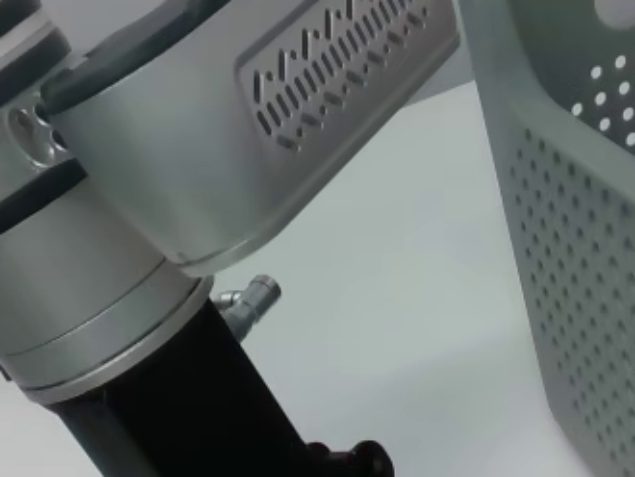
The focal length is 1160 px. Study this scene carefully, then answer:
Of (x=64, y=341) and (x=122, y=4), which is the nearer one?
(x=64, y=341)

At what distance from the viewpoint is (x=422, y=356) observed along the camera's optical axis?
506 mm

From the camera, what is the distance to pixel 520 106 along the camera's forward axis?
0.32m

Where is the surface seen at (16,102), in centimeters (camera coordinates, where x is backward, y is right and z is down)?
(-24.2, -6.3, -2.8)

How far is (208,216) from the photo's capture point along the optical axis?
22.8 centimetres

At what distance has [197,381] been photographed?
268mm

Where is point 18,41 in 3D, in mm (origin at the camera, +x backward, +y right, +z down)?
(-243, -62, -41)

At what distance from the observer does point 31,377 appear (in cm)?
26.0

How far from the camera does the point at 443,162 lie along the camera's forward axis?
0.67 meters

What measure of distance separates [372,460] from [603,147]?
103 mm

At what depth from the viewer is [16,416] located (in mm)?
548

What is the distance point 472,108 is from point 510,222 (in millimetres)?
339

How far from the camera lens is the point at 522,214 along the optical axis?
37.4 cm

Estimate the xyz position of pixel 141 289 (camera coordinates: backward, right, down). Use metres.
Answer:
(-0.257, -0.039, 0.011)

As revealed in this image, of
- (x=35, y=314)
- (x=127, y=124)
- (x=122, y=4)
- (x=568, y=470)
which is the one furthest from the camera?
(x=122, y=4)

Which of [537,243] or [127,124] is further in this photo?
[537,243]

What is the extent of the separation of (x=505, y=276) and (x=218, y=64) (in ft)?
1.12

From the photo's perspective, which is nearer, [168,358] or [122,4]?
[168,358]

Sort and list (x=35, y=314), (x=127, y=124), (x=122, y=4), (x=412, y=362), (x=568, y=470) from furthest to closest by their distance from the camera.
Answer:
(x=122, y=4), (x=412, y=362), (x=568, y=470), (x=35, y=314), (x=127, y=124)

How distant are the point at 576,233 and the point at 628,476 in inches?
3.25

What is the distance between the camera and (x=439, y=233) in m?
0.59

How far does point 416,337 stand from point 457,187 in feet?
0.46

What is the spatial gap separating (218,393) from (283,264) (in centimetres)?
33.8
